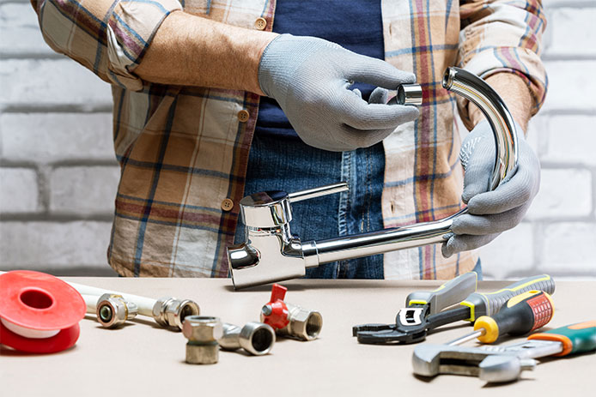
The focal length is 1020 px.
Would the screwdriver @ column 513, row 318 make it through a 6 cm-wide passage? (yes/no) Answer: yes
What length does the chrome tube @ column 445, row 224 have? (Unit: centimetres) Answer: 30.6
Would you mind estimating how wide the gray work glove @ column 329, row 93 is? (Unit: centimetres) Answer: 12.3
